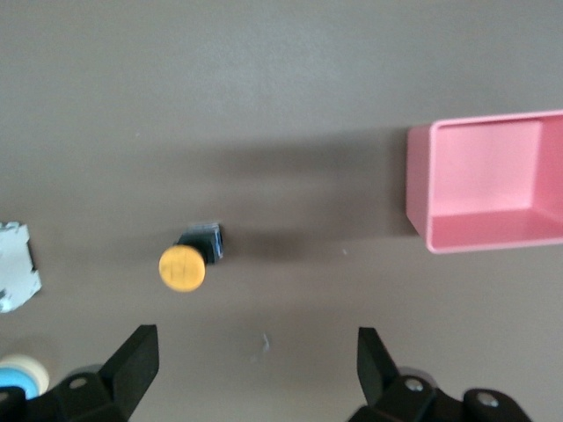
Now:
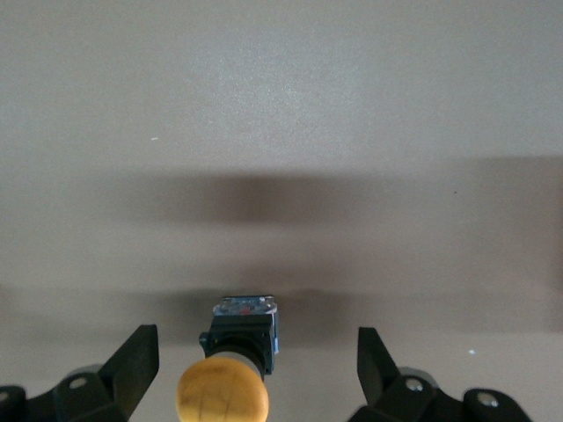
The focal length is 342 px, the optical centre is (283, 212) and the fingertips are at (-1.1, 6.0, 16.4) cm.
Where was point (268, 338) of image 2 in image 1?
[211, 243]
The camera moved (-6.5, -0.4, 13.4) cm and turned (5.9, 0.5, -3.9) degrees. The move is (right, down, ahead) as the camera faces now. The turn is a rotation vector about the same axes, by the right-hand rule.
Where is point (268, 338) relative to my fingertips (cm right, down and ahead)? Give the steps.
Same point in image 1: (211, 243)
Lens distortion: small
Without the rotation = (211, 243) rotated by (-5.9, -0.5, 3.9) degrees = (204, 274)
Parallax in x = 204 - 268 = -64 px
Pixels from centre = 204 - 283 = -79 px
Depth = (focal length × move right - pixels from centre × move ahead) / parallax = (342 × (-6.5) - (-79) × 13.4) / (-64) = (-2223 - (-1058.6)) / (-64) = -1164.4 / (-64) = 18.2 cm
Right of the camera = (x - centre x) × depth / focal length = (268 - 283) × 18.2 / 342 = -0.8 cm
Down from the camera = (y - centre y) × depth / focal length = (338 - 212) × 18.2 / 342 = 6.7 cm
From the fingertips = (right, down, depth) - fingertips = (-0.8, 6.7, 18.2) - (-1.1, 6.0, 16.4) = (0.3, 0.7, 1.8) cm
Between the fingers? no
